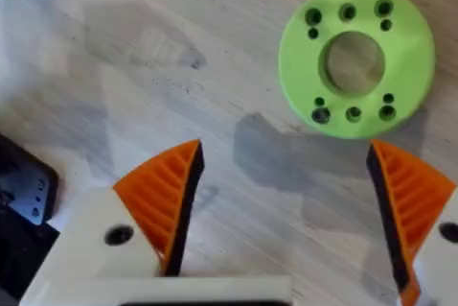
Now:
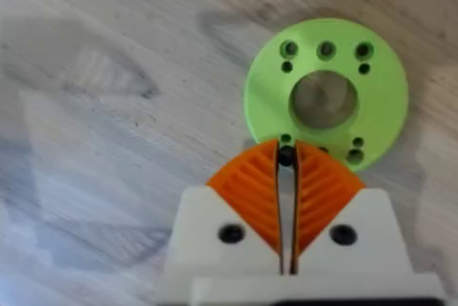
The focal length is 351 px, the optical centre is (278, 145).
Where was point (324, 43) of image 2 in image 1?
[346, 6]
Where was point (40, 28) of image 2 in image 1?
[113, 10]
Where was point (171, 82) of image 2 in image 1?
[214, 53]
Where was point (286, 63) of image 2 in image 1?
[312, 30]
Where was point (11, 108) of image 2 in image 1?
[91, 80]
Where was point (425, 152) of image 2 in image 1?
[453, 115]
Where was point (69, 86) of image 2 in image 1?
[134, 60]
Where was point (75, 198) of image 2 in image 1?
[139, 157]
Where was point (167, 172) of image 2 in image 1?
[212, 134]
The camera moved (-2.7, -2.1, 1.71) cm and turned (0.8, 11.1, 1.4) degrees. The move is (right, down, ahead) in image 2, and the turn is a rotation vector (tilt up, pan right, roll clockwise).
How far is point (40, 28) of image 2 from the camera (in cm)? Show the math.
Same point in image 1: (113, 10)
Lens distortion: small
With the camera's turn undone = (113, 10) rotated by (-0.8, -11.1, -1.4) degrees = (18, 5)
Shift in y = 5 - 28 = -23 px
Pixels from centre = 5 - 145 = -140 px
Depth = (focal length * move down - pixels from centre * move ahead) / shift = (351 * (-2.1) - (-140) * 1.71) / (-23) = (-737.1 - (-239.4)) / (-23) = -497.7 / (-23) = 21.6 cm
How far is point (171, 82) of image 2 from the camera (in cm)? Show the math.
Same point in image 1: (214, 53)
Lens distortion: small
With the camera's turn undone = (214, 53) rotated by (-0.8, -11.1, -1.4) degrees = (138, 56)
Shift in x = 138 - 171 = -33 px
Pixels from centre = 138 - 278 = -140 px
Depth = (focal length * move right - pixels from centre * move ahead) / shift = (351 * (-2.7) - (-140) * 1.71) / (-33) = (-947.7 - (-239.4)) / (-33) = -708.3 / (-33) = 21.5 cm
